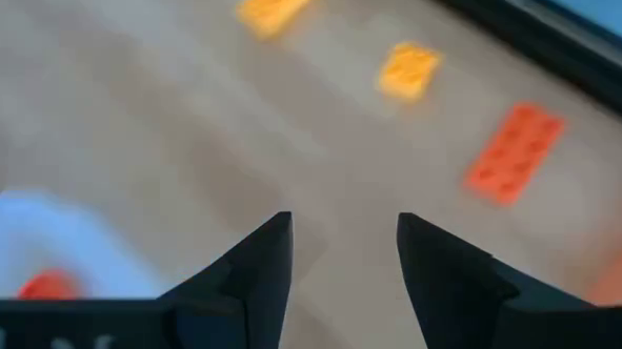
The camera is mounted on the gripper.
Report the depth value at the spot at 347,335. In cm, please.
Its depth is about 25.3 cm.
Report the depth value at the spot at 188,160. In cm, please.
Its depth is about 29.6 cm.
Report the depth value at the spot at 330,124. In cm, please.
Its depth is about 27.6 cm.
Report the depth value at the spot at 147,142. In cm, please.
Its depth is about 30.6 cm.
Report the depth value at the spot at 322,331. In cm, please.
Its depth is about 25.6 cm.
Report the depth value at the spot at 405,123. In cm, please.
Its depth is about 26.4 cm.
